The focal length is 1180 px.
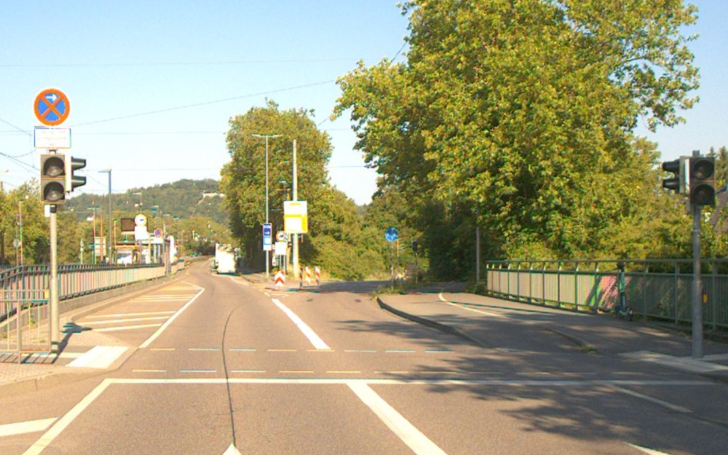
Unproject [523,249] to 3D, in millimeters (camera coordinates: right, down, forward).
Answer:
(6252, 835, 46878)

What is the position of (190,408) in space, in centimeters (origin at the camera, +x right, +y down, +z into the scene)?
(-183, 183, 1229)

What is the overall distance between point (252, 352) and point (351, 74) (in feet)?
106

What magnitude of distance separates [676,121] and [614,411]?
35.0 meters

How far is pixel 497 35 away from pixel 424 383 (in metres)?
32.9

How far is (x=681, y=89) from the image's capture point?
152ft

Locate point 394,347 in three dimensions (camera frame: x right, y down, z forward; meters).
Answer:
(0.55, 2.10, 21.60)

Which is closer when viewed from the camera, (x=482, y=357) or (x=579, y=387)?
(x=579, y=387)

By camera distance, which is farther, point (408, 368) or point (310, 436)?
point (408, 368)

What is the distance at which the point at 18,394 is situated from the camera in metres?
13.3

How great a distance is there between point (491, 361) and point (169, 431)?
920 cm

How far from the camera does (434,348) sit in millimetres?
21672

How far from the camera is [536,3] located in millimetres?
47580

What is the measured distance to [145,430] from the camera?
35.0ft

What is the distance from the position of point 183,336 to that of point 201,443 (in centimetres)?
1454

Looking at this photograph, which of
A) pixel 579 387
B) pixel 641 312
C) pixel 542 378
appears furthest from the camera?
pixel 641 312

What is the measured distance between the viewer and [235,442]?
9.90 m

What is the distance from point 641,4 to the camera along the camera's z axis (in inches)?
1787

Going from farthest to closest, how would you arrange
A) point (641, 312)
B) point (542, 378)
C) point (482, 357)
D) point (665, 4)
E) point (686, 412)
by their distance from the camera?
point (665, 4) > point (641, 312) > point (482, 357) > point (542, 378) > point (686, 412)

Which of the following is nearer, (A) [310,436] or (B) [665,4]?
(A) [310,436]

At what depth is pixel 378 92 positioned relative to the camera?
156ft

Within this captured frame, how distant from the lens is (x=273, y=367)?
1732 centimetres

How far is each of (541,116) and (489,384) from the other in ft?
93.2
